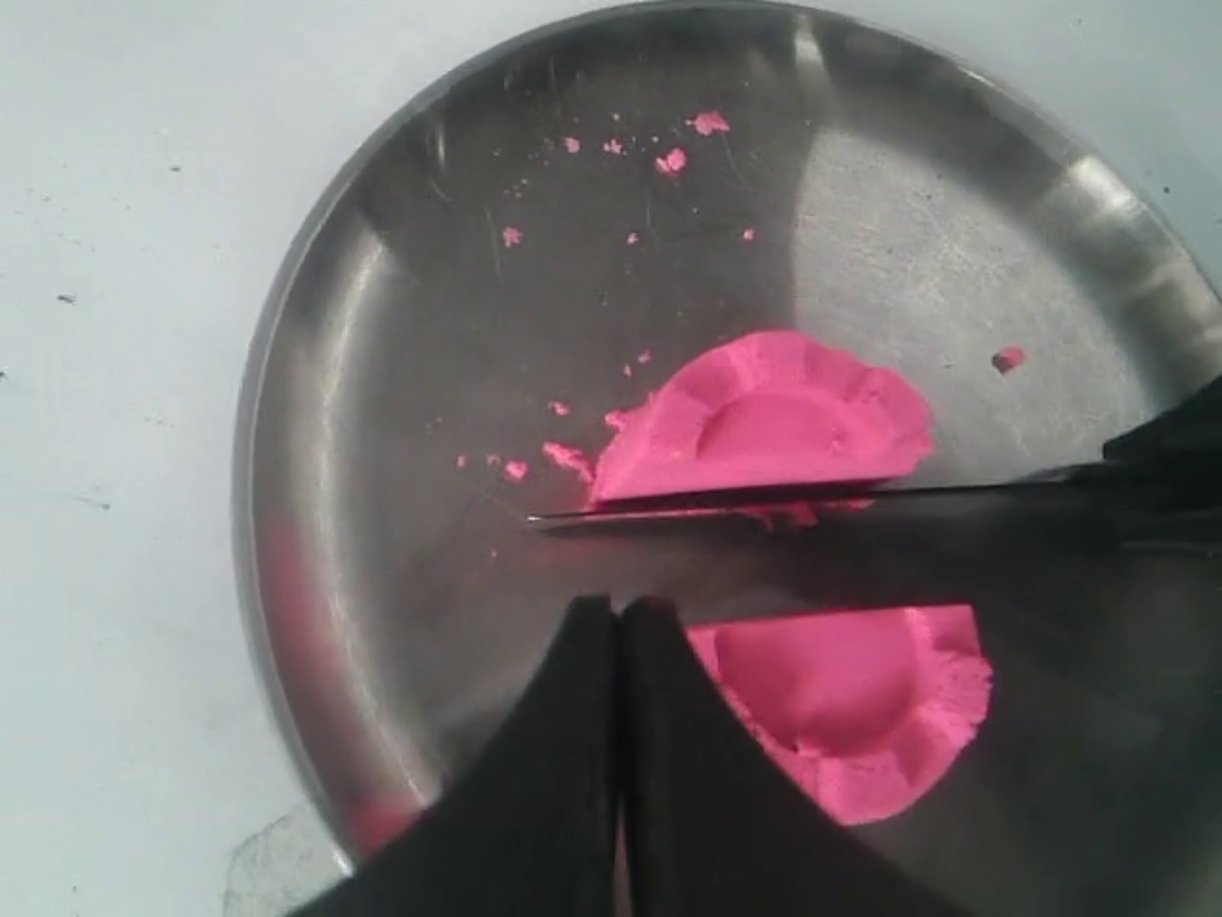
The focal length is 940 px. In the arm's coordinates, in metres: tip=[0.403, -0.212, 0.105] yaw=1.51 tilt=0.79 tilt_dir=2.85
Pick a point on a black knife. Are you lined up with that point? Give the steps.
Black knife: at (764, 499)
Where the gripper would land if lowered straight down: (526, 724)
Offset right in the image ≈ 0.050 m
Offset up in the image ≈ 0.048 m
Image right, in the arm's axes = (cos(yaw), sin(yaw)) = (cos(1.51), sin(1.51)) = (0.061, 0.998)
Image up, in the arm's axes = (-sin(yaw), cos(yaw)) = (-0.998, 0.061)
Move = offset right × image right + offset up × image up = 0.050 × (0.061, 0.998) + 0.048 × (-0.998, 0.061) = (-0.045, 0.053) m
Target = tip + move = (0.403, -0.212) + (-0.045, 0.053) = (0.358, -0.159) m
Length of the move = √((-0.045)² + 0.053²) = 0.070 m
Lined up (within 0.02 m)? 0.070 ≥ 0.02, so no
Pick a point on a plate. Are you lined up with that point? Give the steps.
Plate: at (382, 383)
Where the gripper would land if lowered straight down: (526, 724)
Offset right in the image ≈ -0.035 m
Offset up in the image ≈ 0.071 m
Image right, in the arm's axes = (cos(yaw), sin(yaw)) = (cos(1.51), sin(1.51)) = (0.061, 0.998)
Image up, in the arm's axes = (-sin(yaw), cos(yaw)) = (-0.998, 0.061)
Move = offset right × image right + offset up × image up = -0.035 × (0.061, 0.998) + 0.071 × (-0.998, 0.061) = (-0.073, -0.031) m
Target = tip + move = (0.403, -0.212) + (-0.073, -0.031) = (0.330, -0.243) m
Length of the move = √((-0.073)² + (-0.031)²) = 0.079 m
Lined up (within 0.02 m)? 0.079 ≥ 0.02, so no
